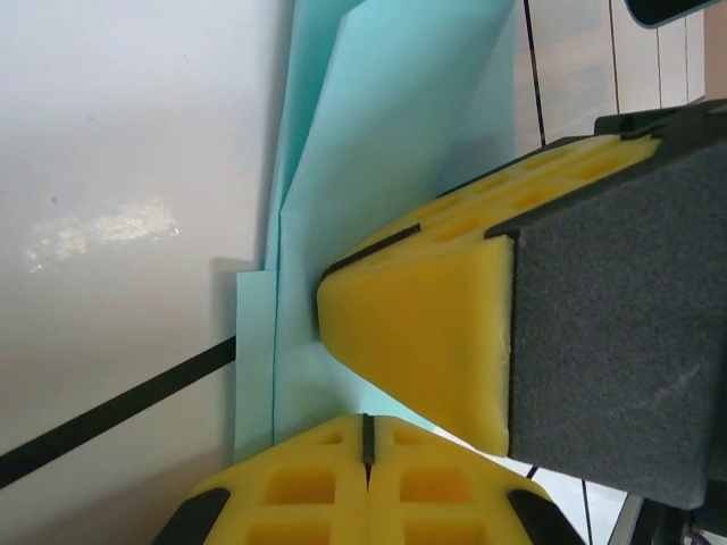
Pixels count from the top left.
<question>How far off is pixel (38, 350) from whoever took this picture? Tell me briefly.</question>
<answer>The camera is separated from pixel (38, 350) by 0.058 m.</answer>
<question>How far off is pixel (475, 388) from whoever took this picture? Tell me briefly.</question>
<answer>The camera is separated from pixel (475, 388) by 0.066 m.</answer>
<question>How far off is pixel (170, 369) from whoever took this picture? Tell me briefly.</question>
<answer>The camera is separated from pixel (170, 369) by 0.070 m.</answer>
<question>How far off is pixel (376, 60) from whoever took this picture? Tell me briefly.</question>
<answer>The camera is separated from pixel (376, 60) by 0.089 m.</answer>
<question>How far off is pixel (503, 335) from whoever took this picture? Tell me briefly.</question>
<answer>The camera is separated from pixel (503, 335) by 0.063 m.</answer>
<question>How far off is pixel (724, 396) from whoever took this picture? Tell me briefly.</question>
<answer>The camera is separated from pixel (724, 396) by 0.067 m.</answer>
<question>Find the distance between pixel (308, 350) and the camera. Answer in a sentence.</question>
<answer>From the look of it, pixel (308, 350) is 0.089 m from the camera.</answer>
